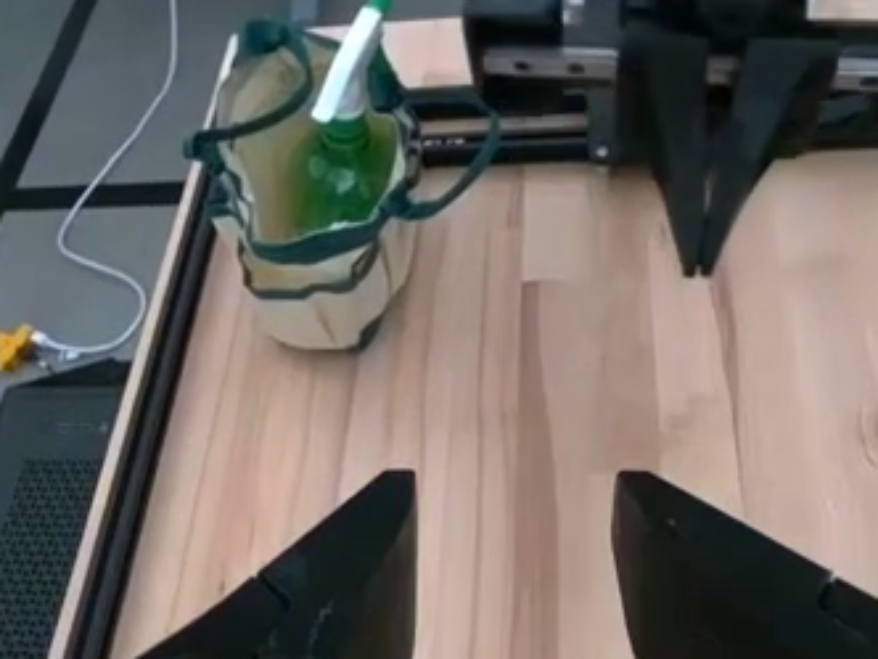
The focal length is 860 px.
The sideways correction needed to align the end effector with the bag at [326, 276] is 8 cm to the left.
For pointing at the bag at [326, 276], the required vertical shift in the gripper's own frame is down.
